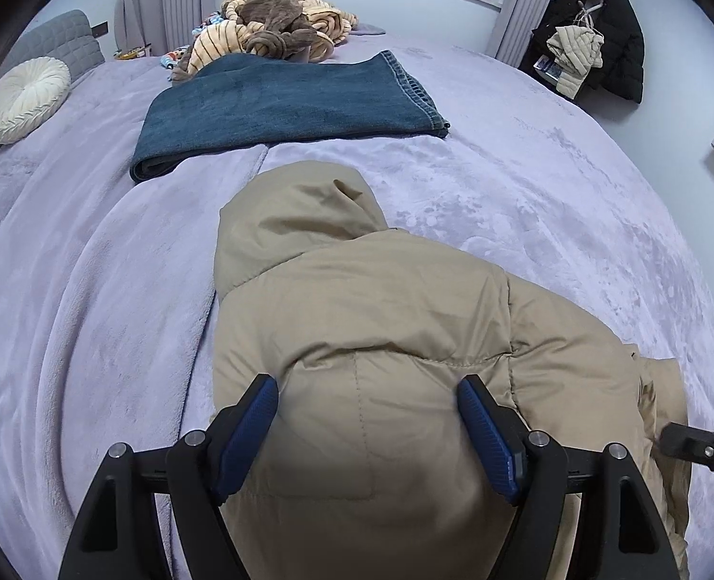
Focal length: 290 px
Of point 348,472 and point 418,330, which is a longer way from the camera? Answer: Point 418,330.
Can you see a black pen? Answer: No.
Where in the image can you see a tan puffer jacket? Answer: 366,320
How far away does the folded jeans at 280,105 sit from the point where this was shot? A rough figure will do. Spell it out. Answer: Thirty-two centimetres.
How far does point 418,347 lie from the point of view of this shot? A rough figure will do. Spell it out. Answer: Eleven centimetres.
